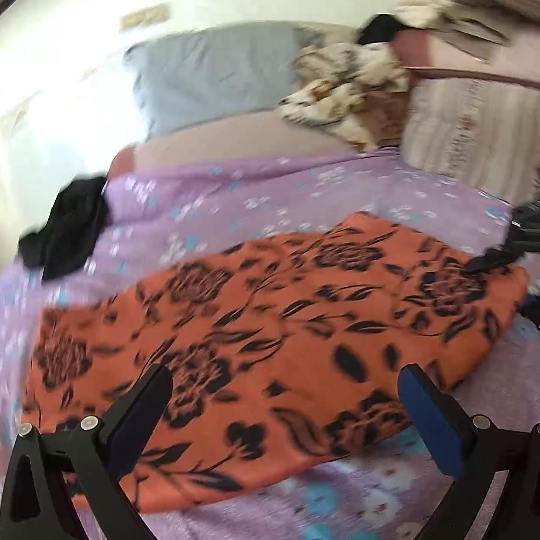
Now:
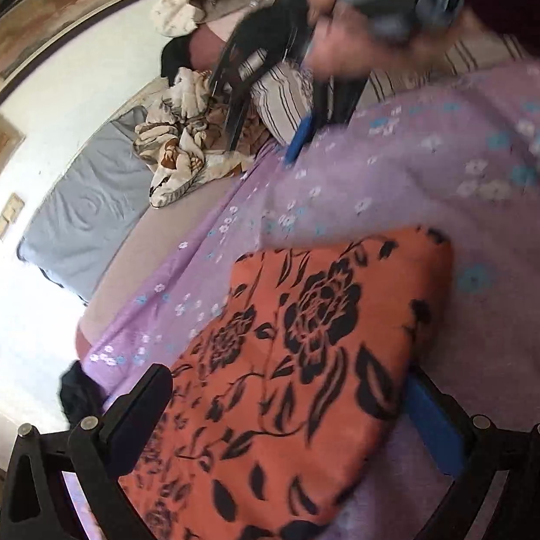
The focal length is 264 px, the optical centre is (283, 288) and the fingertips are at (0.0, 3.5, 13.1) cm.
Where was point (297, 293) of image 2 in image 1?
[437, 266]
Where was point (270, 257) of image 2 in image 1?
[406, 231]
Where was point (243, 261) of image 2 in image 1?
[363, 216]
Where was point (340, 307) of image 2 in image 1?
[475, 286]
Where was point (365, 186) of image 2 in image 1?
[472, 241]
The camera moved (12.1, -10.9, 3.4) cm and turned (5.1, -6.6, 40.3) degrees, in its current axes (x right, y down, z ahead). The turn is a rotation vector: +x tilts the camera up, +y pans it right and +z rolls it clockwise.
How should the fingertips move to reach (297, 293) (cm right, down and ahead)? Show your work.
In image 1: (437, 266)
Lens distortion: too large to triangulate
Depth by eye ≈ 18.8 cm
Right of the camera = (x − centre x) × depth / focal length = (297 − 283) × 18.8 / 264 = 1.0 cm
Down from the camera = (y − centre y) × depth / focal length = (293 − 288) × 18.8 / 264 = 0.4 cm
Offset = (right, down, depth) − fingertips = (1.0, 0.4, 18.8) − (0.0, 3.5, 13.1) = (1.0, -3.1, 5.7) cm
Is that point where the fingertips would close? no
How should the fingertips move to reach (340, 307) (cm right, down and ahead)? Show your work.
In image 1: (475, 286)
Lens distortion: too large to triangulate
Depth by eye ≈ 14.5 cm
Right of the camera = (x − centre x) × depth / focal length = (340 − 283) × 14.5 / 264 = 3.1 cm
Down from the camera = (y − centre y) × depth / focal length = (307 − 288) × 14.5 / 264 = 1.0 cm
Offset = (right, down, depth) − fingertips = (3.1, 1.0, 14.5) − (0.0, 3.5, 13.1) = (3.1, -2.5, 1.4) cm
Is that point where the fingertips would close? no
